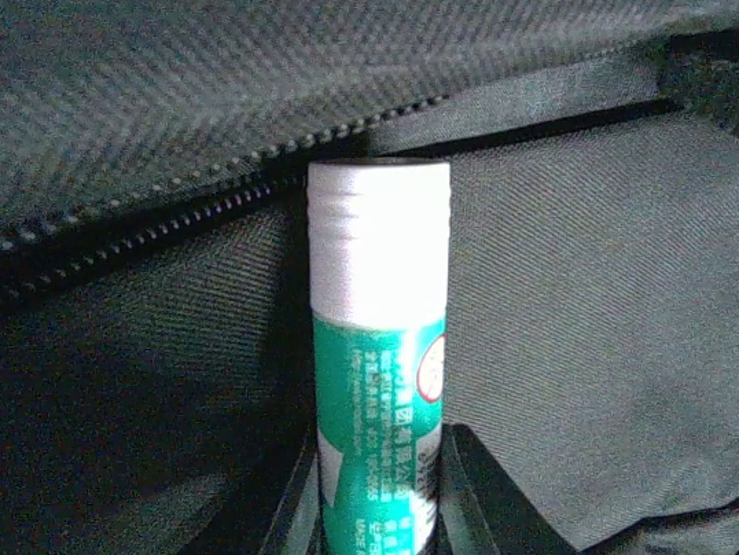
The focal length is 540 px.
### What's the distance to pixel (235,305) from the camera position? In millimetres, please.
98 mm

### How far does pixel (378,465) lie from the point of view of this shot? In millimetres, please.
79 mm

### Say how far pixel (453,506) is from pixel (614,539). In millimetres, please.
227 mm

